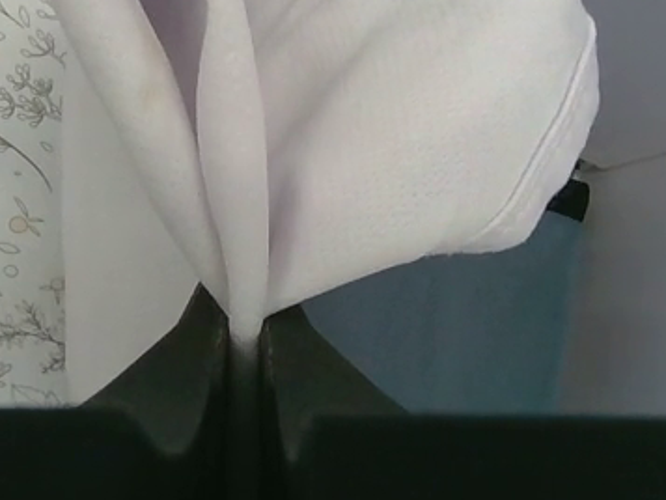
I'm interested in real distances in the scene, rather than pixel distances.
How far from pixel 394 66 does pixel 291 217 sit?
34 mm

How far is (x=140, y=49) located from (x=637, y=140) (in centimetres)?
40.0

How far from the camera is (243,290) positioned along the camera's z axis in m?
0.113

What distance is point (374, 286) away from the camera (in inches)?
14.26

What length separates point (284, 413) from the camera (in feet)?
0.254

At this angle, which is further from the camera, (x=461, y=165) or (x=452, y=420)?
(x=461, y=165)

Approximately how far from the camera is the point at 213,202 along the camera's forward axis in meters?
0.112

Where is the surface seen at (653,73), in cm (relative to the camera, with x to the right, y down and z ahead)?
(15.7, -8.7, 37.1)

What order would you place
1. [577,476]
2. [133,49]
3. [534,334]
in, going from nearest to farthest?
[577,476], [133,49], [534,334]

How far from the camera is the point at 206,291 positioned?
4.91 inches

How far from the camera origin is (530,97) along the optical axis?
13.6 cm

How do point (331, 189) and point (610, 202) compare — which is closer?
point (331, 189)

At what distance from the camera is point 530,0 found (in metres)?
0.135

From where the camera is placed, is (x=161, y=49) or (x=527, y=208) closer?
(x=161, y=49)

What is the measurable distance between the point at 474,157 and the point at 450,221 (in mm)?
12

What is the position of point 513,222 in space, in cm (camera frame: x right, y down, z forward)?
(3.3, -0.5, 14.0)

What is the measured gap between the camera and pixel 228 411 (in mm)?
78

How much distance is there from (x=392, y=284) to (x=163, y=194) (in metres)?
0.261

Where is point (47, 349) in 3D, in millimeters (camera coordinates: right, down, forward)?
(-139, 49, 348)

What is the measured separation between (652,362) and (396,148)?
13.42 inches

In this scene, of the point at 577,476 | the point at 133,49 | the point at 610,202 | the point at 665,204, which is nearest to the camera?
the point at 577,476

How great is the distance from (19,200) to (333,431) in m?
0.350

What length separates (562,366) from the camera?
16.86 inches
